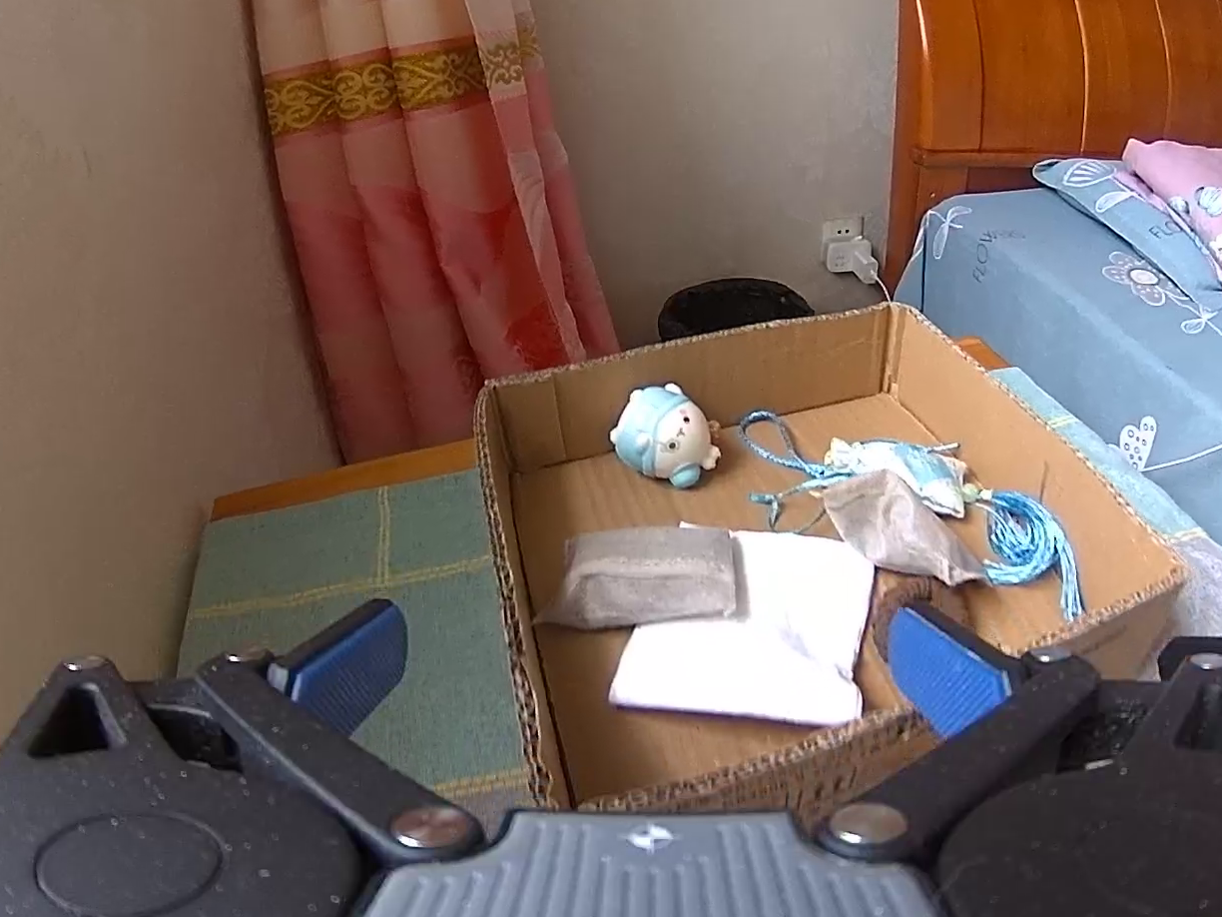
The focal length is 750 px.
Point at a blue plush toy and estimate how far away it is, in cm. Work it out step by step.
Position in the image: (668, 437)
Endpoints: (627, 399), (702, 479)
Apparent size = √((702 - 627)² + (479 - 399)²) = 110 px
Physical size ≈ 5.6 cm
Depth = focal length · physical size / apparent size = 750 · 5.6 / 110 = 38.2 cm
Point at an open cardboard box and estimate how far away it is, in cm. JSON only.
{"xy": [999, 457], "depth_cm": 34.8}
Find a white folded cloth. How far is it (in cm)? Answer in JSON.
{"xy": [760, 640], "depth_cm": 28.3}
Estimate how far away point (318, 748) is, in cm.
7.2
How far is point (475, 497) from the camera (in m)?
0.409
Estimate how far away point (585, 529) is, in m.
0.368
